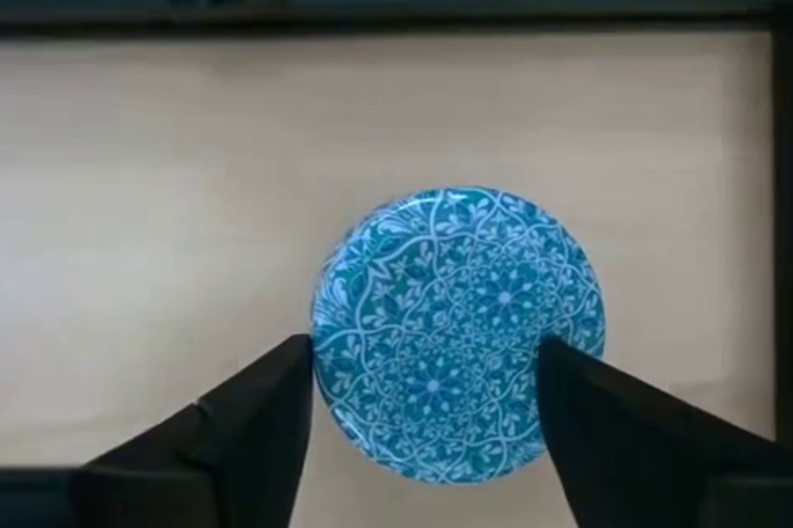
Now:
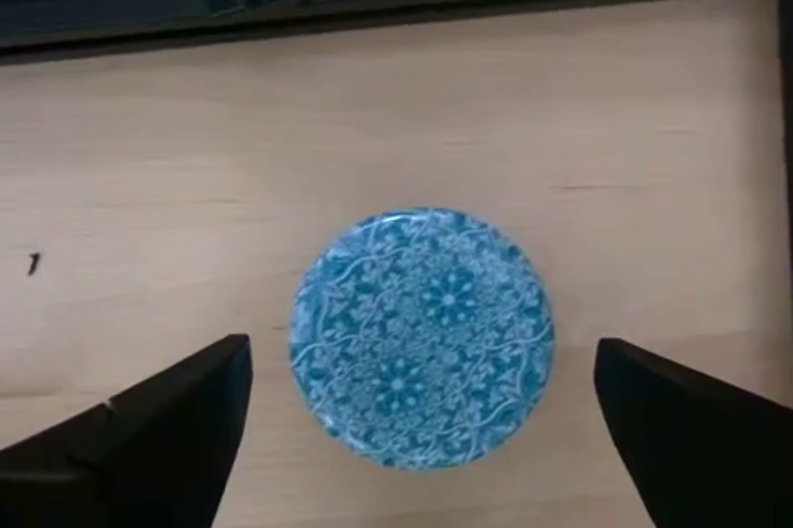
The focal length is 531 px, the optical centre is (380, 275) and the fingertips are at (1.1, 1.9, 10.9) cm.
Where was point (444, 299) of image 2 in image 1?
[500, 296]
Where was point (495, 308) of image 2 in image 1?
[551, 314]
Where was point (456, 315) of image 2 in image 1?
[508, 316]
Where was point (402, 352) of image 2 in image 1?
[444, 350]
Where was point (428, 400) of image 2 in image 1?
[463, 407]
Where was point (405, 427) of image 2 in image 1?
[434, 435]
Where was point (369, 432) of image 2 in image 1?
[394, 437]
